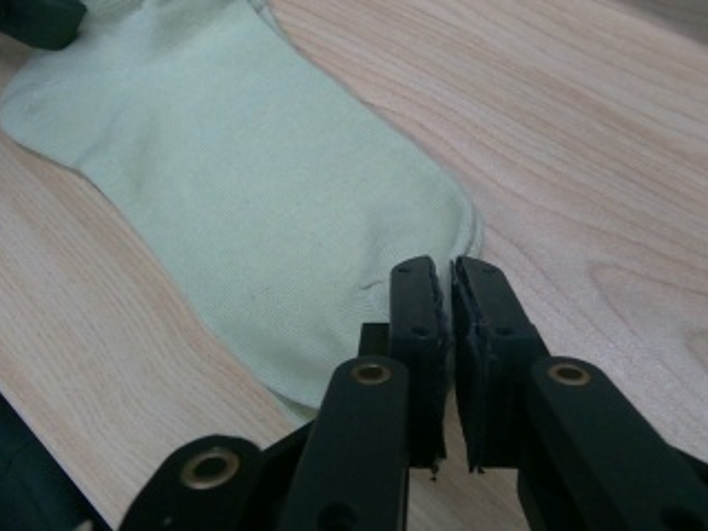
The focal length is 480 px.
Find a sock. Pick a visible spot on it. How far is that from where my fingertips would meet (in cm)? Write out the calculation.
Where the fingertips would meet: at (439, 293), depth ≈ 11.2 cm
Sock: at (279, 198), depth ≈ 13.7 cm
Ahead = object depth - fingertip depth = 13.7 - 11.2 = 2.5 cm
Right of the fingertips ≈ -4.4 cm
Down from the fingertips ≈ -2.6 cm
Straight-line distance = √(ahead² + right² + down²) = √(2.5² + (-4.4)² + (-2.6)²) = 5.7 cm
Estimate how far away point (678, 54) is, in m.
0.14
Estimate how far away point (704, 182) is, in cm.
13.1
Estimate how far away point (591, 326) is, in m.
0.12
